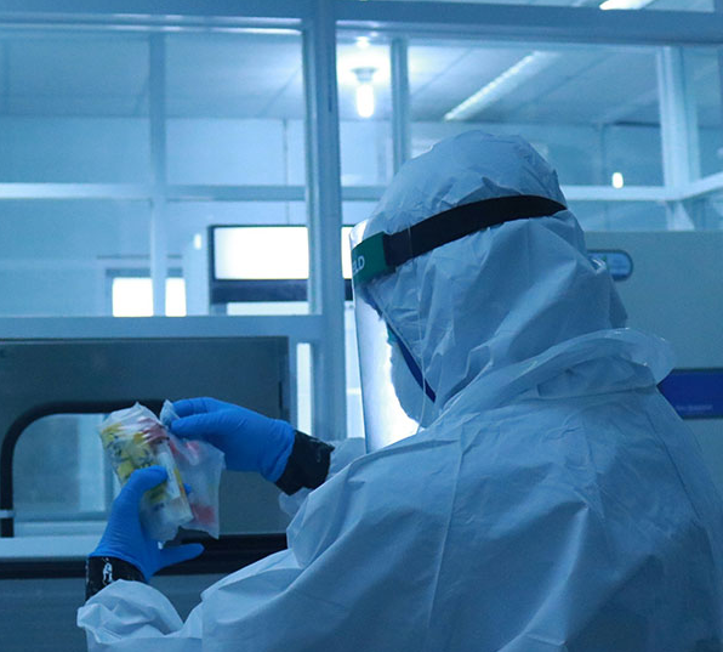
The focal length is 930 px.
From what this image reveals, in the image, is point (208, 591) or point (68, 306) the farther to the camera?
point (68, 306)

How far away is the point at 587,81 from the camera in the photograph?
438 cm

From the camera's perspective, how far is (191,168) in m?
5.16

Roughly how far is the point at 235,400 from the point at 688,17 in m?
1.27

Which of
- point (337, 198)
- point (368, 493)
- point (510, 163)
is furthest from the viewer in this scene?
point (337, 198)

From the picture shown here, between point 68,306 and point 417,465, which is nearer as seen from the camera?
point 417,465

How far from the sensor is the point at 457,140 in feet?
3.60

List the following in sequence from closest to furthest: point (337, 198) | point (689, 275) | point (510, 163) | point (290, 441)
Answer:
point (510, 163) < point (290, 441) < point (337, 198) < point (689, 275)

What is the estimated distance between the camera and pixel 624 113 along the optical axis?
5146 millimetres

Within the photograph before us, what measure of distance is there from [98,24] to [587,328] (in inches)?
51.6

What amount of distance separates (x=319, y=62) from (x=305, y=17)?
11 centimetres

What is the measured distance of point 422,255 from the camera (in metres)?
1.05

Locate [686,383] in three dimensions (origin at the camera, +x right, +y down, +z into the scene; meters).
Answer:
(0.93, 0.16, 2.64)

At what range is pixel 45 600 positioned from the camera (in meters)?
1.11

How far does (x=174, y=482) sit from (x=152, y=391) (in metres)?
0.74

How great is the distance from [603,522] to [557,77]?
3.80 metres

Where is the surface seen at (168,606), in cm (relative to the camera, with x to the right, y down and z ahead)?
(-20, 29, 96)

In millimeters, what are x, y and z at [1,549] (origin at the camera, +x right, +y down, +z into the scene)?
(-484, 300, 1261)

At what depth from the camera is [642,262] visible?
2.71m

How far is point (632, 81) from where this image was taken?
4453 mm

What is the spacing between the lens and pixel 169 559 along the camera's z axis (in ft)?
3.73

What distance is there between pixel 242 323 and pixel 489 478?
1.04 m

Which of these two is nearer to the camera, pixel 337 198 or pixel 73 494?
pixel 337 198
